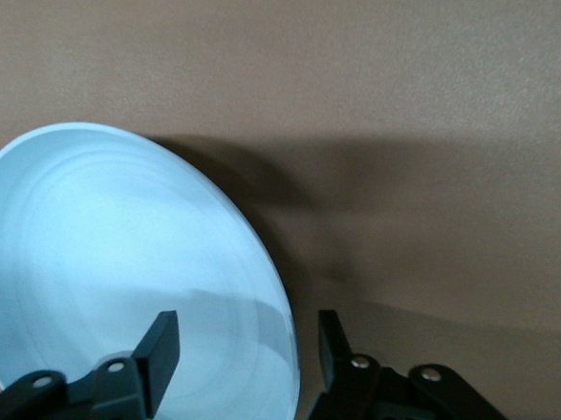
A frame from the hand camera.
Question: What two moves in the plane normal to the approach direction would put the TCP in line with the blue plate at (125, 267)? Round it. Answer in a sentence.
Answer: Move 3 inches to the left and 1 inch up.

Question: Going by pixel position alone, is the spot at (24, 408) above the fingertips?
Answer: No.

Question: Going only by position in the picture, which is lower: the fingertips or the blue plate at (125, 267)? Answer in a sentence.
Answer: In the picture, the fingertips appear lower than the blue plate at (125, 267).

